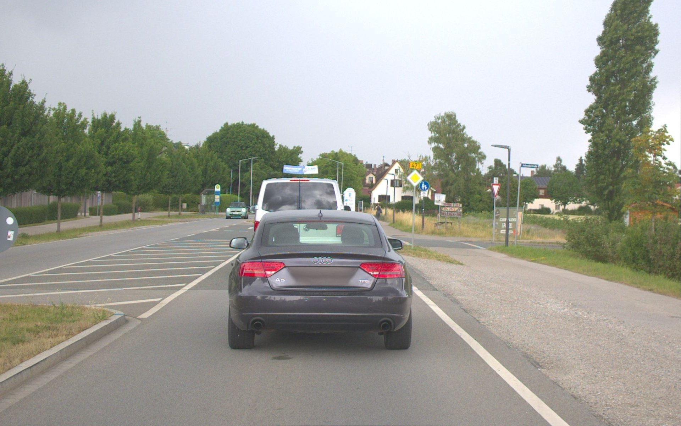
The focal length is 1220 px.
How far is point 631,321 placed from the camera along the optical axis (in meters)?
17.7

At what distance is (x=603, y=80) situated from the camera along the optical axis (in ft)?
198

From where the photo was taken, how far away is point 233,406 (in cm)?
887

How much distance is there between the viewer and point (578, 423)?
835 centimetres

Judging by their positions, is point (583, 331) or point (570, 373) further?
point (583, 331)

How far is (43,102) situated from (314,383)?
44.9 meters

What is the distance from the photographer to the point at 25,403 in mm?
8989

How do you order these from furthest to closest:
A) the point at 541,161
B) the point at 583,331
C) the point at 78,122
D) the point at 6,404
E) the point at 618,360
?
1. the point at 78,122
2. the point at 541,161
3. the point at 583,331
4. the point at 618,360
5. the point at 6,404

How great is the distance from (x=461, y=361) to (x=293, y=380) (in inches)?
77.6

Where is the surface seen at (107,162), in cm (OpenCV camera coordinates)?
(-1227, -242, 6467)

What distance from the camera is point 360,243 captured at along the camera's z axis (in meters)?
11.4

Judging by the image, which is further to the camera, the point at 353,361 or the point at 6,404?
the point at 353,361

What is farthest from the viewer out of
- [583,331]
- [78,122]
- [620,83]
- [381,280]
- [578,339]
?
[78,122]

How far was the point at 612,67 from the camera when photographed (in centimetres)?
5941

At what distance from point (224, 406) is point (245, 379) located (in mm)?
1289

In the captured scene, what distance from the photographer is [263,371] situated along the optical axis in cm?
1070

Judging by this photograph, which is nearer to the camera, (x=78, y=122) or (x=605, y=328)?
(x=605, y=328)

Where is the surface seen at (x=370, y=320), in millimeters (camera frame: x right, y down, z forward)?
(298, 1004, 11059)

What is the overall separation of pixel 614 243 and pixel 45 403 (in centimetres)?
3629

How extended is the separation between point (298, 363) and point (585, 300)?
11.1m

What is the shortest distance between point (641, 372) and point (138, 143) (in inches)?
2622

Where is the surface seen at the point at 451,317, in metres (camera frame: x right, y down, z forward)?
(1.46, 1.39, 15.66)

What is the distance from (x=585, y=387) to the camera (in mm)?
10379
